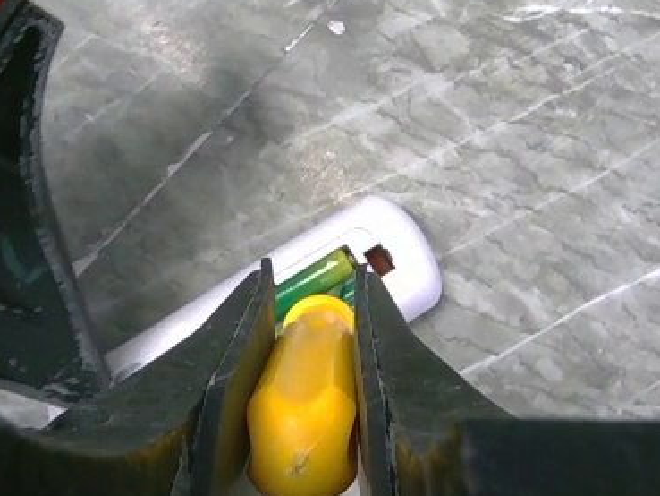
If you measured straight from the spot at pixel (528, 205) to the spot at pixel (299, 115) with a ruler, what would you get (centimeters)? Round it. Roughly 9 cm.
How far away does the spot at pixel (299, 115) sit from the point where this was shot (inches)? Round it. Estimated at 11 in.
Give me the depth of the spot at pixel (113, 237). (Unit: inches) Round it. It's 11 in away.
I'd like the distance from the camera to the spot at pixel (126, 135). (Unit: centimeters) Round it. Maybe 27 cm.
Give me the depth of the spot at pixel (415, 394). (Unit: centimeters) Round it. It's about 9 cm away.
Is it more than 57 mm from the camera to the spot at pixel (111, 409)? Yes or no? yes
